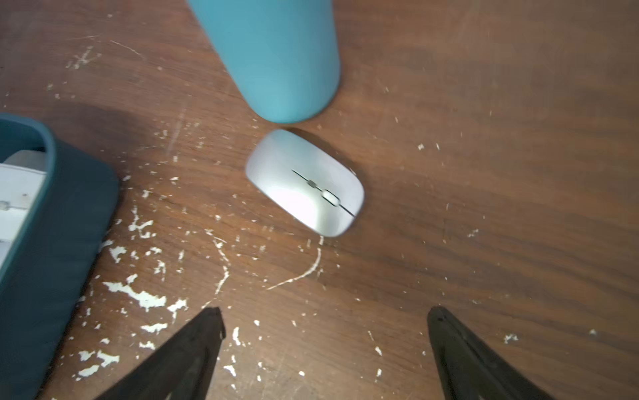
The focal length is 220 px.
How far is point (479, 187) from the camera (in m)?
0.189
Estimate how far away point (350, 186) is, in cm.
18.2
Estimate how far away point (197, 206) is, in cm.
21.5
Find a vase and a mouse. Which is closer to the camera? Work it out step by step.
Vase: pixel (276, 52), depth ~ 15.2 cm
Mouse: pixel (304, 182), depth ~ 18.5 cm
Compare the depths: 15.2 < 18.5
Closer to the camera: vase
